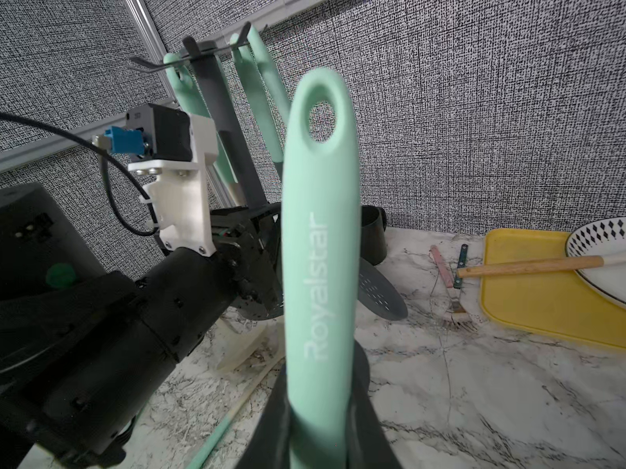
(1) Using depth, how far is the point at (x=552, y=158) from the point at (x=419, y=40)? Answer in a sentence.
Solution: A string stretched from the point at (x=552, y=158) to the point at (x=419, y=40) would measure 29.6 cm.
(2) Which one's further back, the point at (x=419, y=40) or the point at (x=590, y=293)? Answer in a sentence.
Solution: Between the point at (x=590, y=293) and the point at (x=419, y=40), the one that lies farther from the camera is the point at (x=419, y=40).
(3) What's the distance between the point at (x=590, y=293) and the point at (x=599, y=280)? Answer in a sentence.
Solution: distance from the point at (x=590, y=293) to the point at (x=599, y=280) is roughly 2.2 cm
